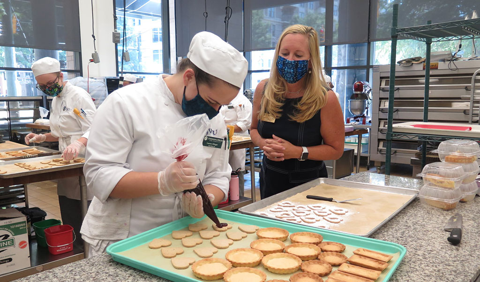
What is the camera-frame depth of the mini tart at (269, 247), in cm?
102.0
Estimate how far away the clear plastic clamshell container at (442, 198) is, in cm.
141.0
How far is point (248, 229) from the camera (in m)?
1.161
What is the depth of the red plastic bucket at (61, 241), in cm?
281.4
